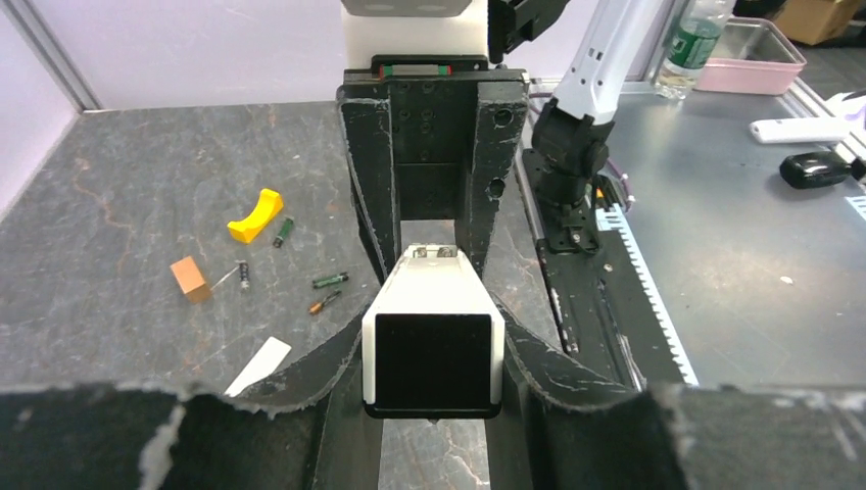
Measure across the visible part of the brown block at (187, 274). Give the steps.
True size: about 5.5 cm
Edges: (180, 260), (202, 300)
Size in pixels = sqrt((202 - 180)^2 + (300 - 260)^2) = 46 px
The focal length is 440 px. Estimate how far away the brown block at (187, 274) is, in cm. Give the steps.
Depth = focal length * true size / size in pixels = 440 * 5.5 / 46 = 52.6 cm
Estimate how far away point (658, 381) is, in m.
0.46
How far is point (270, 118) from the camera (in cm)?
73.4
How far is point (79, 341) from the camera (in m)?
0.48
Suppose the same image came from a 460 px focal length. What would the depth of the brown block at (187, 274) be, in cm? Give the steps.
Depth = focal length * true size / size in pixels = 460 * 5.5 / 46 = 55.0 cm
